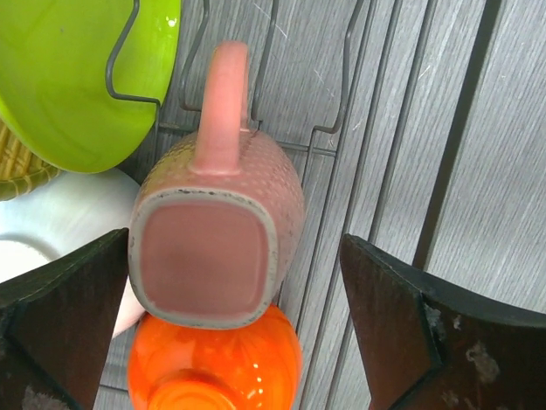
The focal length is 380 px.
Relative to the lime-green plate at <36, 34>, tell me if the pinkish mug at <218, 212> is right or left in the image.
=> right
can you tell me if the pinkish mug at <218, 212> is down or up from the lime-green plate at <36, 34> in the picture?
=> down
